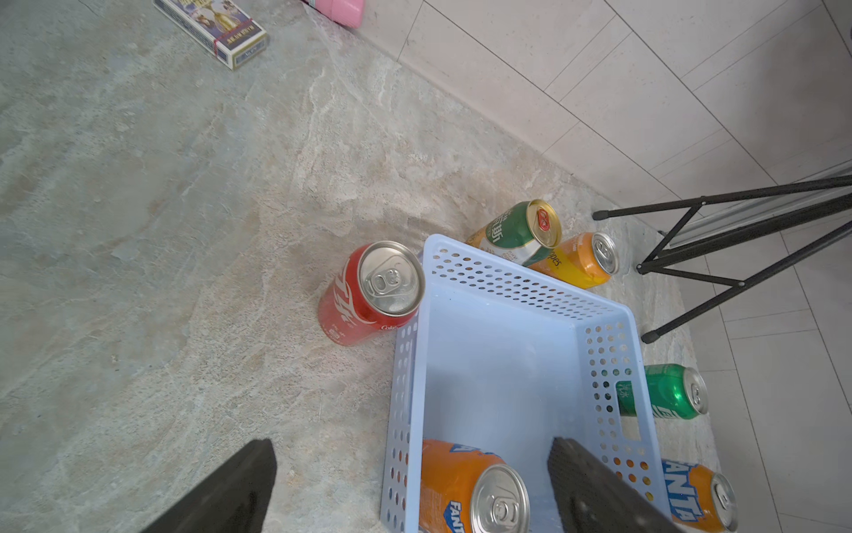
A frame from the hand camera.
distance gripper fingertips→the green can at x=522, y=236?
0.262 m
